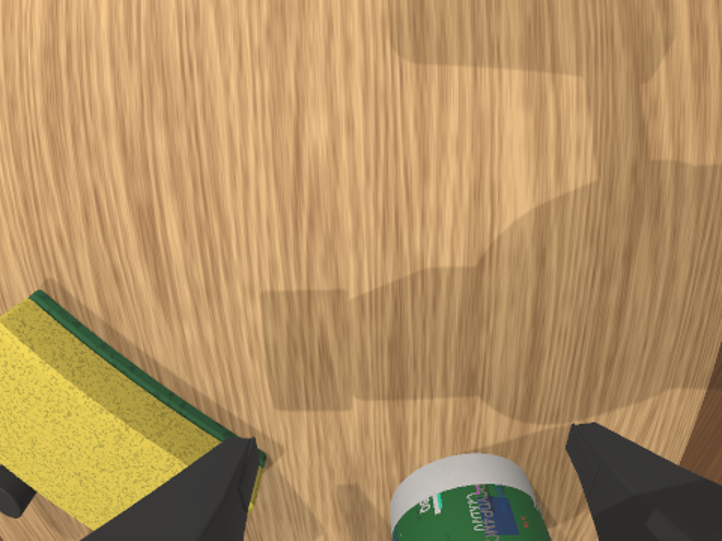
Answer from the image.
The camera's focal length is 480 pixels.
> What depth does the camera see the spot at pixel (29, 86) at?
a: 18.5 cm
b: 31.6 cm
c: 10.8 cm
c: 10.8 cm
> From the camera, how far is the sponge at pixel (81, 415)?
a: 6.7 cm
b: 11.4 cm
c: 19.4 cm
b: 11.4 cm
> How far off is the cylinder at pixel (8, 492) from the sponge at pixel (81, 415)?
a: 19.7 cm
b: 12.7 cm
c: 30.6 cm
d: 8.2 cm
d: 8.2 cm
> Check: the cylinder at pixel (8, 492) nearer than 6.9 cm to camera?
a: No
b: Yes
a: No
